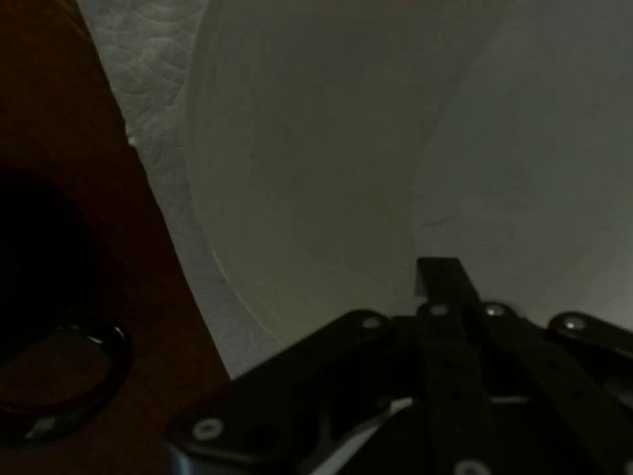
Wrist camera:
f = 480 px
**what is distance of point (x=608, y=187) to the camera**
19.1 centimeters

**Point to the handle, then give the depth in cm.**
(x=120, y=359), 20.9 centimeters

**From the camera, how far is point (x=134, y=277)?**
23.2 centimeters

